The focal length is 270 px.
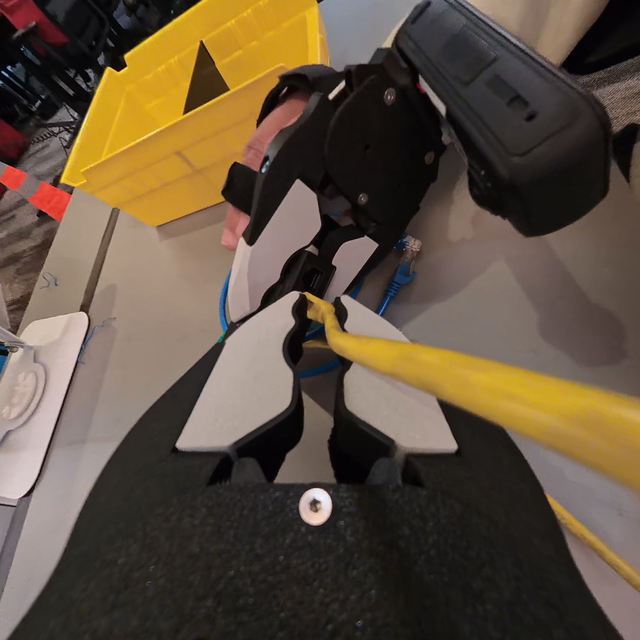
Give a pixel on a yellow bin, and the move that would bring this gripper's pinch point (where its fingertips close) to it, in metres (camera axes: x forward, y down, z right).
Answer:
[166,138], offset (0.113, -0.163, -0.145)

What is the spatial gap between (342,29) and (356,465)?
0.536m

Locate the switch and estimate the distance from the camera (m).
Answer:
[311, 273], 0.157 m

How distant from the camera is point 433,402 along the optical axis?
7.4cm

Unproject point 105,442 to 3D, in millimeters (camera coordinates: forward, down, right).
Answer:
(285, 130, -228)

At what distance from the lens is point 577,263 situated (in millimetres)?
179

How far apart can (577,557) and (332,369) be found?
6.52 inches

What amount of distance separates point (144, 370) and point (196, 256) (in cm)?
14.5

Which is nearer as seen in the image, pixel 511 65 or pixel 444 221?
pixel 511 65

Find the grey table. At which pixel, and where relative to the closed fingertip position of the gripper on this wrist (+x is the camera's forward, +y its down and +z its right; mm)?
[156,294], offset (193, -22, -204)

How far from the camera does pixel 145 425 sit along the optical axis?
0.067 m

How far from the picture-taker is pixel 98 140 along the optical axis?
33.8 centimetres

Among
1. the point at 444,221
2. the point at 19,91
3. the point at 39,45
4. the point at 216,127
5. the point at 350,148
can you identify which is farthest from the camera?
the point at 19,91

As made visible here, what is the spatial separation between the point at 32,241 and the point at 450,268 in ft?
10.901

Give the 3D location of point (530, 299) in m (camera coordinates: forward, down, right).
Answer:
(0.182, -0.014, 0.143)

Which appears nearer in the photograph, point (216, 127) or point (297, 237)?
point (297, 237)

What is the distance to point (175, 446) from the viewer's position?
0.063 meters

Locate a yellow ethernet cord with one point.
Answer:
[485,388]

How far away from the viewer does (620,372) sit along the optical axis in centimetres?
15.3

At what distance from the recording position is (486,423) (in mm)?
68

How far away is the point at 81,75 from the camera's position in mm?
2068
